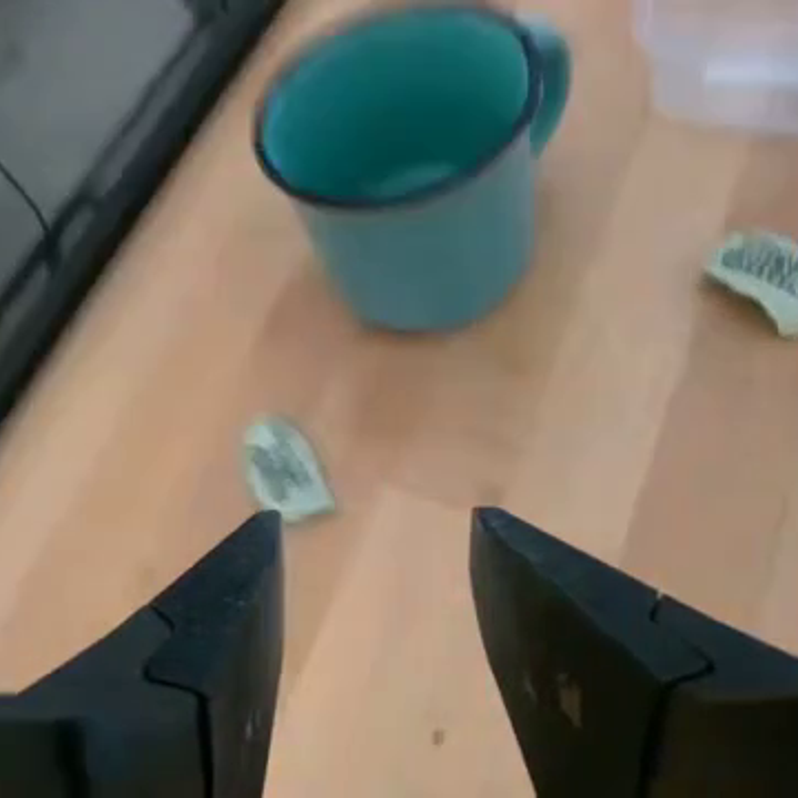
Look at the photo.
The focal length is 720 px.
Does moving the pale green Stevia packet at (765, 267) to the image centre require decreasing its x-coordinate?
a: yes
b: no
a: yes

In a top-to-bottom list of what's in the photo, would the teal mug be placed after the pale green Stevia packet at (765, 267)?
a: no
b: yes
a: no

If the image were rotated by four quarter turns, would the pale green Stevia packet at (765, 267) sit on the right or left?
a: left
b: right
b: right

